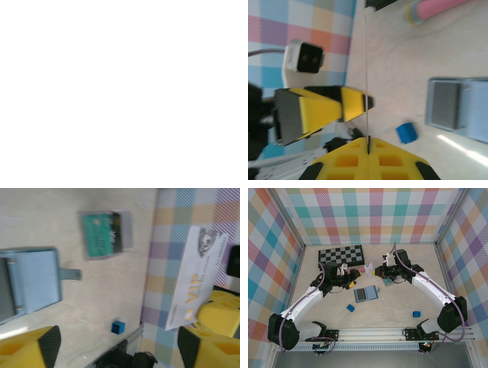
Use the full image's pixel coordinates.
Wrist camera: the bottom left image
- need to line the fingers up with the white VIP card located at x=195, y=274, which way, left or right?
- right
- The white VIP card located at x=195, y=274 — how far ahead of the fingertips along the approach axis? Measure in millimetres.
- 42 mm
